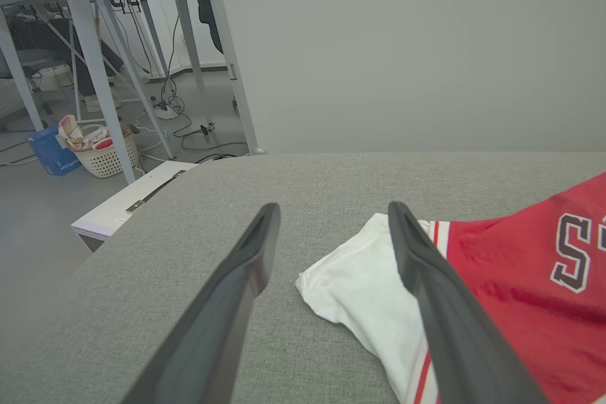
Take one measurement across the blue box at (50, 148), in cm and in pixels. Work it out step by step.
True size ~ 20.5 cm
Edge pixels: (39, 131), (67, 173)
Apparent size = sqrt((67 - 39)**2 + (173 - 131)**2) = 50 px
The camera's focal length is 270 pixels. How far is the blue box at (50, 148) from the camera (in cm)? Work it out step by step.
Distance = focal length * true size / apparent size = 270 * 20.5 / 50 = 110.7 cm
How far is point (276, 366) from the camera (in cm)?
18.3
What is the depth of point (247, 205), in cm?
33.1
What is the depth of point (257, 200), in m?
0.336
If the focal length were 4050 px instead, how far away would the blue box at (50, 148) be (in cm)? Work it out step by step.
Distance = focal length * true size / apparent size = 4050 * 20.5 / 50 = 1660.5 cm
